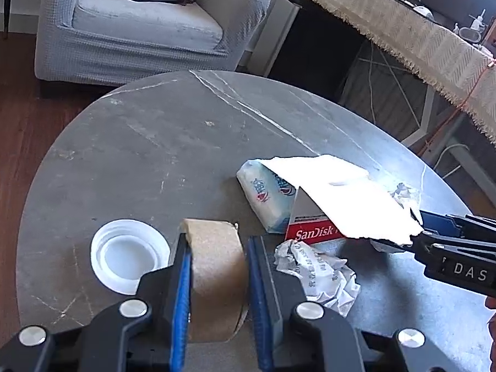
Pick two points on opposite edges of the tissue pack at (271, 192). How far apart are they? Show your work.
True size ≈ 3.0 cm
Endpoints: (249, 206), (288, 182)
Size in the image = √((288 - 249)² + (206 - 182)²) = 46 px
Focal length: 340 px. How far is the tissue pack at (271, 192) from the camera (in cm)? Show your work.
Distance from the camera = focal length · true size / size in the image = 340 · 3.0 / 46 = 22.2 cm
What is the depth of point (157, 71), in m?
1.047
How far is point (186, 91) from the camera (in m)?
0.322
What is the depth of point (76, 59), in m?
0.927
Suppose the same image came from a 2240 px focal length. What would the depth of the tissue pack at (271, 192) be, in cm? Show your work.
Distance from the camera = focal length · true size / size in the image = 2240 · 3.0 / 46 = 146.1 cm
